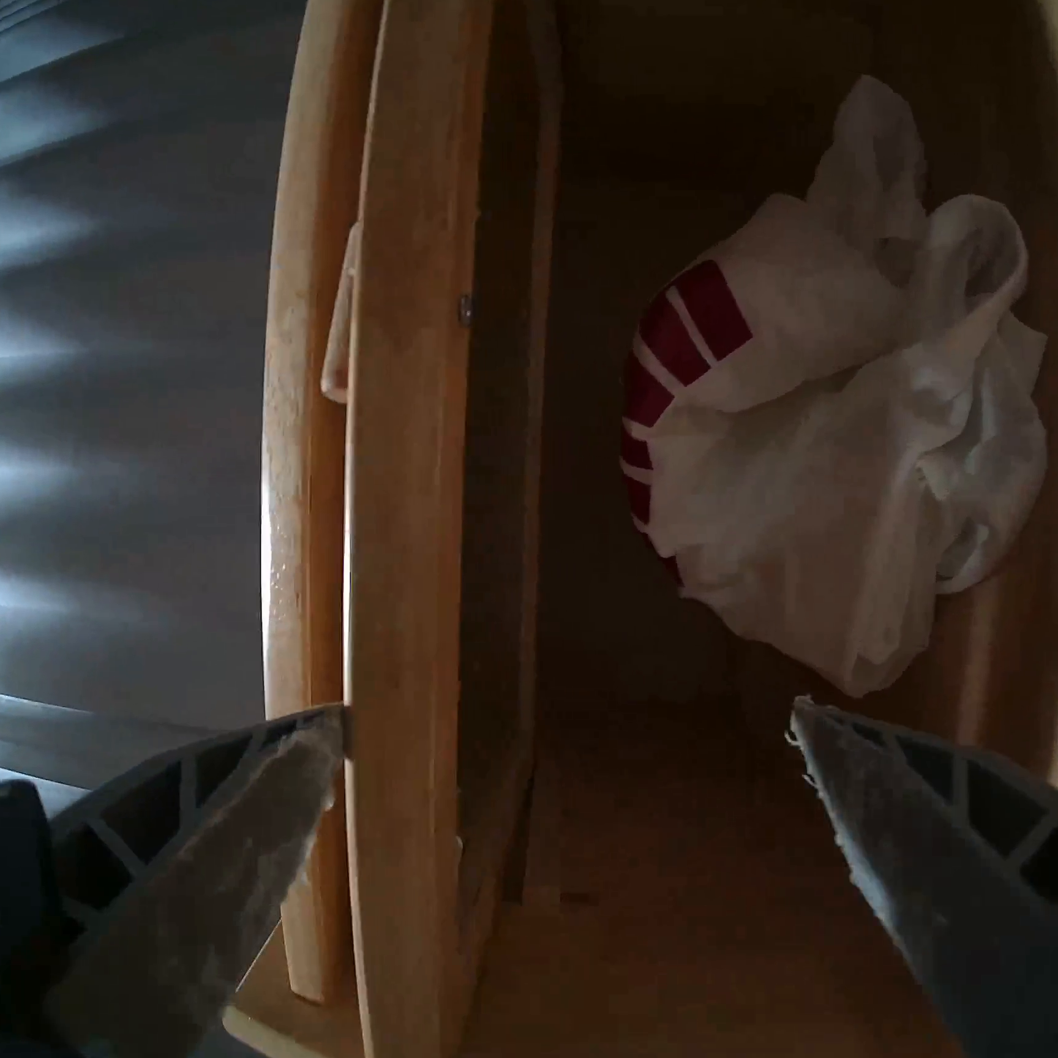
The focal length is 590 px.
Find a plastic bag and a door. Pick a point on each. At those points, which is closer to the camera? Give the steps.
Plastic bag: pixel (832, 453), depth ≈ 19.5 cm
Door: pixel (418, 540), depth ≈ 11.3 cm
Depths: 11.3 < 19.5
Closer to the camera: door
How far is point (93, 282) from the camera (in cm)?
91.5
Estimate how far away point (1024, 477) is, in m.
0.146
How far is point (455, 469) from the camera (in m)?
0.120
